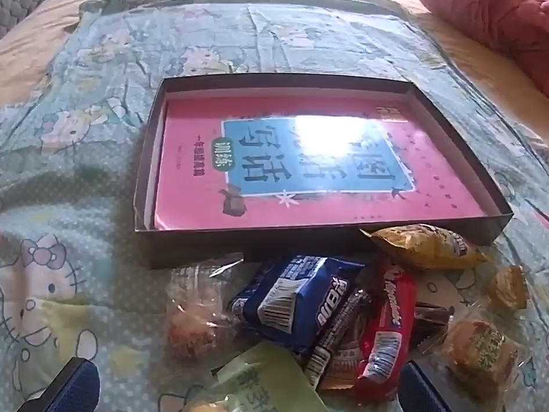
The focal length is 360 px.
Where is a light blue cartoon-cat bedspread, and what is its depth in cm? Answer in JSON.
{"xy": [27, 275], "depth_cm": 21.7}
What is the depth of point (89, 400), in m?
0.101
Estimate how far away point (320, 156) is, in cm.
31.9
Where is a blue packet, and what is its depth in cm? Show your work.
Position in the image: (290, 299)
Edge pixels: (263, 336), (318, 256)
Apparent size = √((318 - 263)² + (336 - 256)²) = 97 px
True size ≈ 5.6 cm
Distance from the camera = focal length × true size / apparent size = 360 × 5.6 / 97 = 20.8 cm
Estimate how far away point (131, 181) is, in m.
0.298
